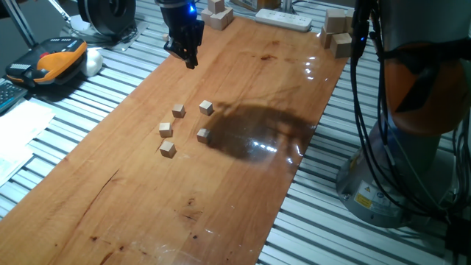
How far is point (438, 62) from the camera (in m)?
0.459
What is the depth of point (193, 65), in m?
0.827
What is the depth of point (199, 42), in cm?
81.2
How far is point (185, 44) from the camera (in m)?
0.772
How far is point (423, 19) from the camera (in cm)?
45.2
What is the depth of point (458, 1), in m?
0.432
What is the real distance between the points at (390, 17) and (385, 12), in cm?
1.1
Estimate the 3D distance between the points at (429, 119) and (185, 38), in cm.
51.0
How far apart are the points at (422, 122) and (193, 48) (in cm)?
51.6
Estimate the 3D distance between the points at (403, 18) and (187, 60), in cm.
49.2
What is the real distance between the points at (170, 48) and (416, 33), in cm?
48.1
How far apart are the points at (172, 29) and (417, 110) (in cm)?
50.3
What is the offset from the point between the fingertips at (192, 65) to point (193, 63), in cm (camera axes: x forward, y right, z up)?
-1.6, 0.6, 0.2
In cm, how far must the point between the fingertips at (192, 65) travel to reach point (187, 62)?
2.5
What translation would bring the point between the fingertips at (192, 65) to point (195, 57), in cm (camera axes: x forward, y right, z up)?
-1.8, 0.9, 1.6
